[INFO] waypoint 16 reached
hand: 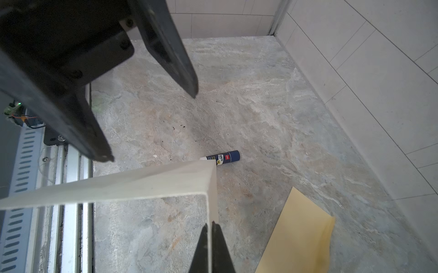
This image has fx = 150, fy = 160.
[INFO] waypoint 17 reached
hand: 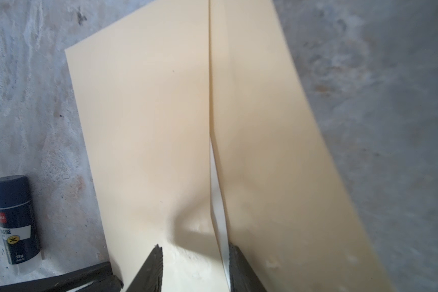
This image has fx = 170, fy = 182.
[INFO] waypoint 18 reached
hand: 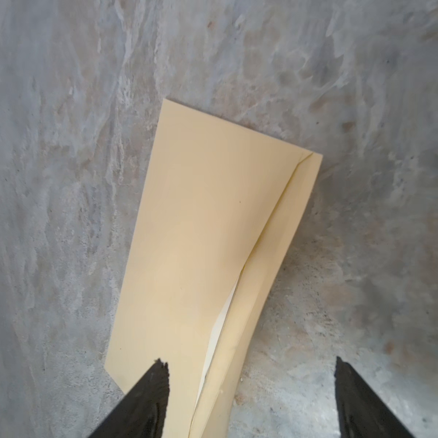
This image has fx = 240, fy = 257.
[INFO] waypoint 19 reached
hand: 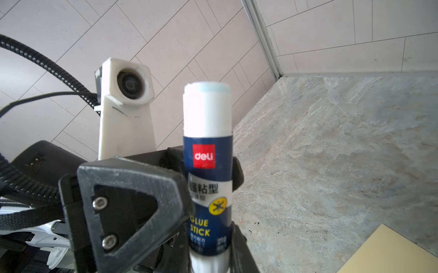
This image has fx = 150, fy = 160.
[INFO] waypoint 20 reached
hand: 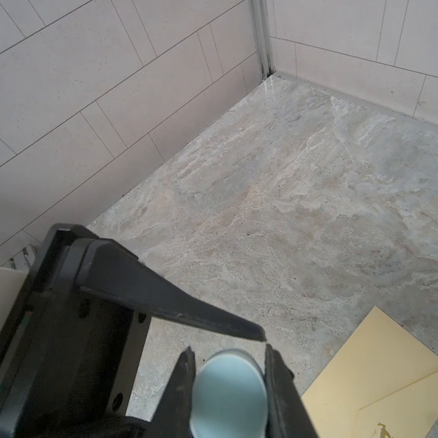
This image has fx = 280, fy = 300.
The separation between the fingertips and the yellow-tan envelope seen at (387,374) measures 13.3 in.
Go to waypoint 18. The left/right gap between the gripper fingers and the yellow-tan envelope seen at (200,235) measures 1.2 in to the left.
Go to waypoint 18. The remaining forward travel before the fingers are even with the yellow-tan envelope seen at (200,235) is 3.2 in.
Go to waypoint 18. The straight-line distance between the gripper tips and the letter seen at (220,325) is 2.4 in.
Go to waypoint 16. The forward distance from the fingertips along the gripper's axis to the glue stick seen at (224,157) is 10.0 in.
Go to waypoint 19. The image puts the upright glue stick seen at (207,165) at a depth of 2.5 in.
